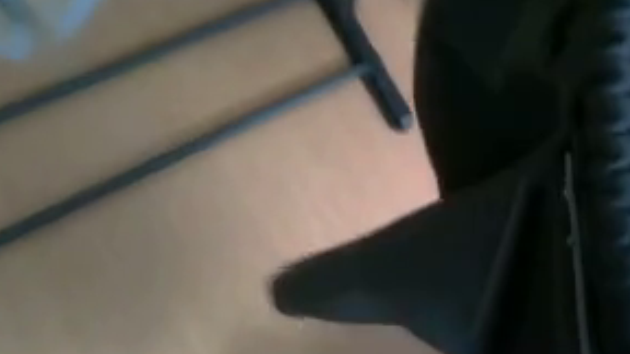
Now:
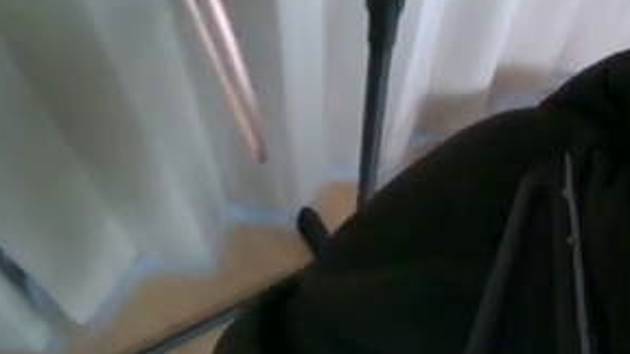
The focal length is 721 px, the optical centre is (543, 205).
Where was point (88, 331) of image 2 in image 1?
[55, 31]
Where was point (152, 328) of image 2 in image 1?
[128, 38]
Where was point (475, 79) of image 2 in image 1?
out of view
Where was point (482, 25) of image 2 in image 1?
out of view
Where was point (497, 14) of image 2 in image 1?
out of view
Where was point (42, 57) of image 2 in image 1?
out of view
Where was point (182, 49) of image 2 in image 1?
out of view
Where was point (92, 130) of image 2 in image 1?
out of view
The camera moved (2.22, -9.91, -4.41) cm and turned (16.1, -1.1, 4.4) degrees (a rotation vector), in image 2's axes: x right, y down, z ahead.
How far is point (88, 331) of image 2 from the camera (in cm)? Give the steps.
In image 1: (55, 31)
Lens distortion: too large to triangulate
Depth by eye ≈ 117.5 cm
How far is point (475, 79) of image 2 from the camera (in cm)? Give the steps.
In image 1: out of view, so can't triangulate
Depth by eye ≈ 131.6 cm
